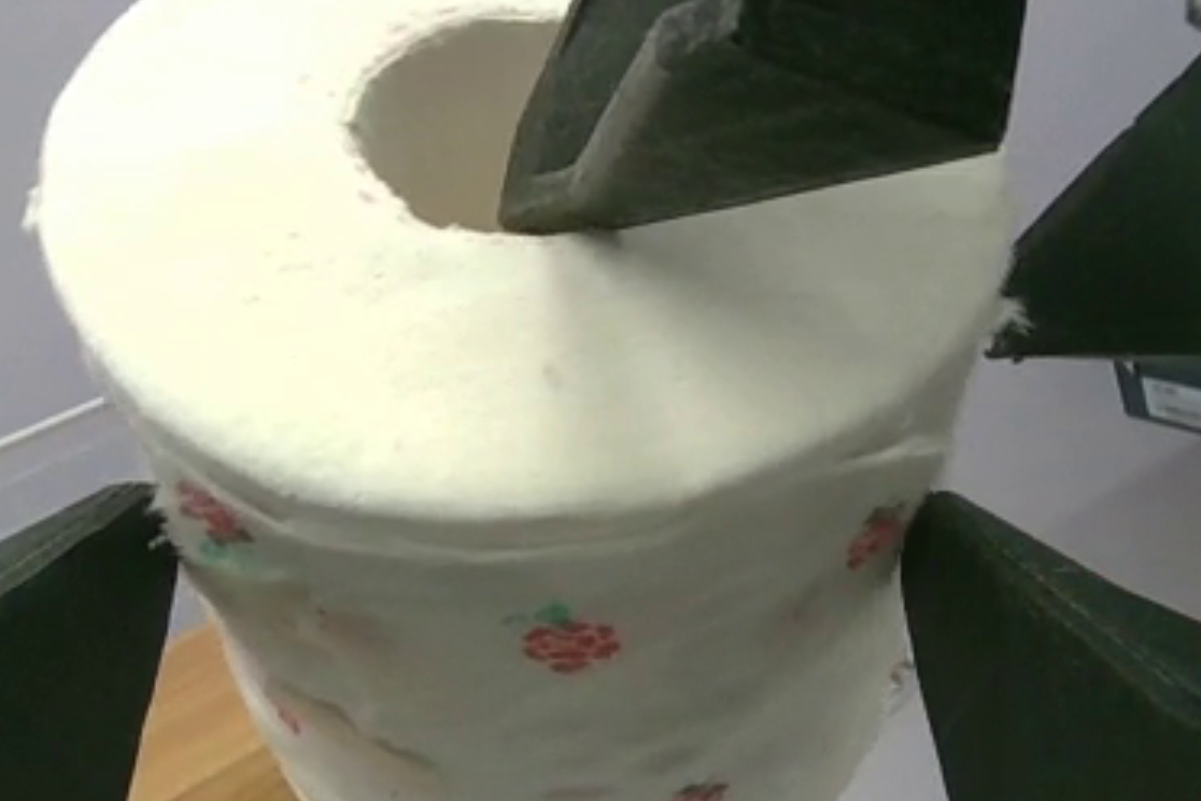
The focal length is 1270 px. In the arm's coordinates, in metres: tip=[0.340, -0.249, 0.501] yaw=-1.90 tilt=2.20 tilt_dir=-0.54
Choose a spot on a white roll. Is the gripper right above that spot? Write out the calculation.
White roll: pixel (537, 515)
Going straight down, the gripper lands at: (522, 526)
Offset right in the picture ~ 0.008 m
Offset up in the picture ~ -0.043 m
Picture right, in the arm's axes = (cos(yaw), sin(yaw)) = (cos(-1.90), sin(-1.90)) = (-0.323, -0.946)
Picture up, in the arm's axes = (-sin(yaw), cos(yaw)) = (0.946, -0.323)
Move = offset right * picture right + offset up * picture up = 0.008 * (-0.323, -0.946) + (-0.043) * (0.946, -0.323) = (-0.043, 0.006) m
Goal = tip + move = (0.340, -0.249) + (-0.043, 0.006) = (0.297, -0.243) m
Distance to move = sqrt((-0.043)**2 + 0.006**2) = 0.043 m
Lined up (within 0.02 m)? 0.043 >= 0.02, so no
